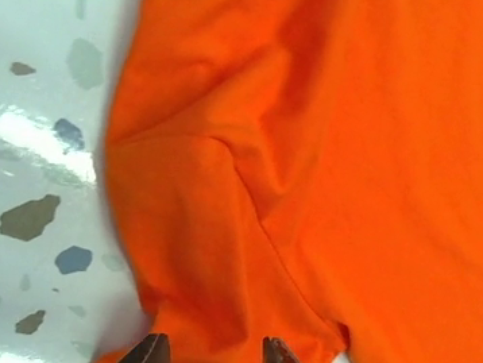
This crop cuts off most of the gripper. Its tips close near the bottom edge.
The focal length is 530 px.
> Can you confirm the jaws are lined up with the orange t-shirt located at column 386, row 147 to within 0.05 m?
nope
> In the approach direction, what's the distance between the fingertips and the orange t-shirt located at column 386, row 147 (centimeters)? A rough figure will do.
Around 18 cm to go.
